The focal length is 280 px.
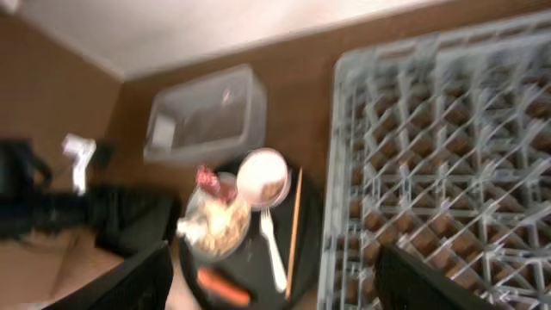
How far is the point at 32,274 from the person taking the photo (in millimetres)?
836

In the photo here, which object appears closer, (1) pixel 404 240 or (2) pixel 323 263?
(2) pixel 323 263

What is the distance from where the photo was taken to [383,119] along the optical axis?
0.53 metres

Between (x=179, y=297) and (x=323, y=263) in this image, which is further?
(x=179, y=297)

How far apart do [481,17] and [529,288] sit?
0.47 metres

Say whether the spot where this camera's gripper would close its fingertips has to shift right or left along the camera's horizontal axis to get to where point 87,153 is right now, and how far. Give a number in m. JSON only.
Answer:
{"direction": "left", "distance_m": 0.265}

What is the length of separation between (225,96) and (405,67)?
17.51 inches

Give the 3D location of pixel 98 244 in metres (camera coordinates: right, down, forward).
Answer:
(-0.509, 0.261, 0.808)

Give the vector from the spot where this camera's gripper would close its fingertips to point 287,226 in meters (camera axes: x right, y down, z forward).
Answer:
(0.030, 0.110, 0.472)

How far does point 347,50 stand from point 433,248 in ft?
1.47

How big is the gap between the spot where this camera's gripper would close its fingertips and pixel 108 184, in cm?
40.8

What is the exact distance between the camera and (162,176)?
0.81 metres

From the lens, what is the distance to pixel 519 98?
17.26 inches

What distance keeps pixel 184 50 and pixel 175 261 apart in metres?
0.63

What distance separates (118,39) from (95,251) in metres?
0.66

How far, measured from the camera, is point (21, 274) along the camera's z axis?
81.6 centimetres

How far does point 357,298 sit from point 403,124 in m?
0.31

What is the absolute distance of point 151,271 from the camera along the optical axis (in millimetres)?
80

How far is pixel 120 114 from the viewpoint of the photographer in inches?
40.48

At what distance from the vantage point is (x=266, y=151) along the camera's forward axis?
593 mm

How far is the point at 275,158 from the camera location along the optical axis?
589 millimetres

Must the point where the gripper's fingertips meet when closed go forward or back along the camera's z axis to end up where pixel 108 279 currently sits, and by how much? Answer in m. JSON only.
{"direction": "back", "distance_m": 0.030}

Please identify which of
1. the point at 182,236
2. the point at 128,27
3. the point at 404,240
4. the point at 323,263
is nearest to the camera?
the point at 323,263

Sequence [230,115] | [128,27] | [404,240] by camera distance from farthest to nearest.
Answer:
[128,27]
[230,115]
[404,240]

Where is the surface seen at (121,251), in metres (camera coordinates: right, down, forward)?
(-0.422, 0.271, 0.773)

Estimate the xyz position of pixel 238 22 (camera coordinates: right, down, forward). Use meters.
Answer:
(-0.092, -0.348, 0.735)

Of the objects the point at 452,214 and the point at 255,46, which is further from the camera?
the point at 255,46
